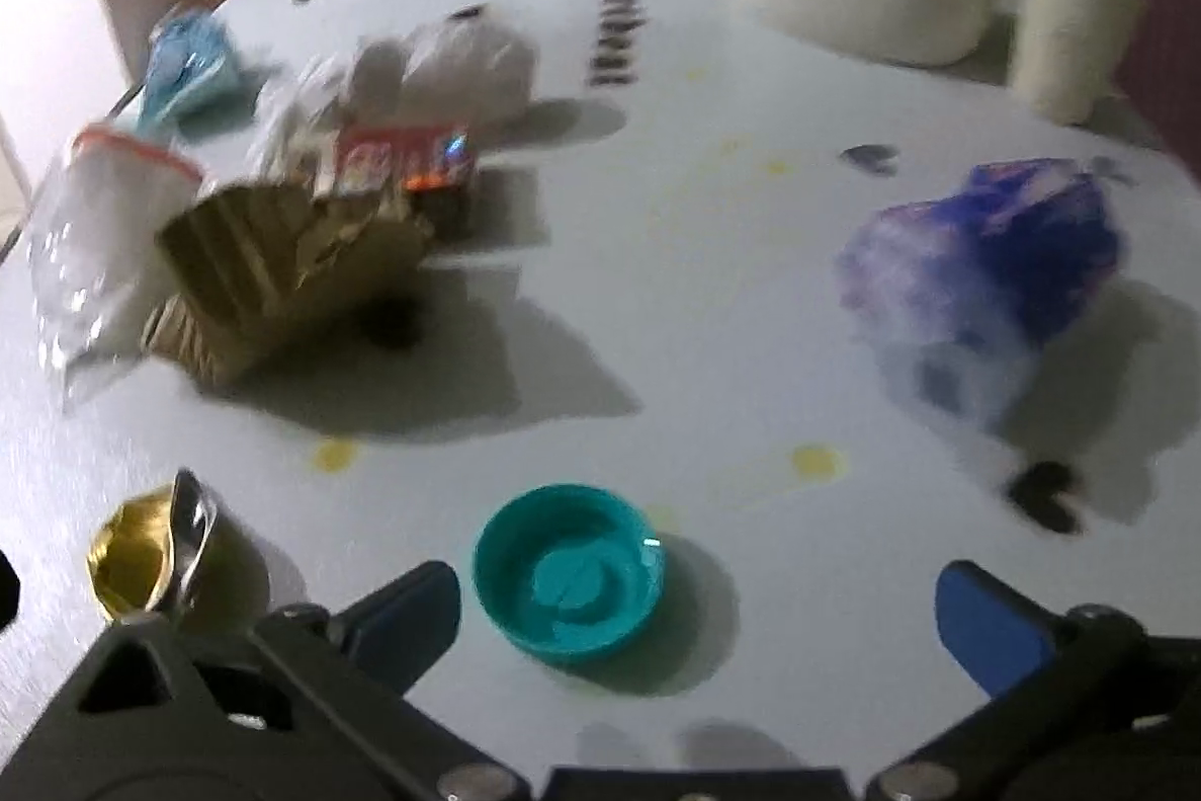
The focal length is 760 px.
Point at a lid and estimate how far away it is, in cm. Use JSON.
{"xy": [573, 581], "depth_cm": 20.4}
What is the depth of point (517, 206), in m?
0.315
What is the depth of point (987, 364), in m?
0.204
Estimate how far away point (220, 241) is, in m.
0.196
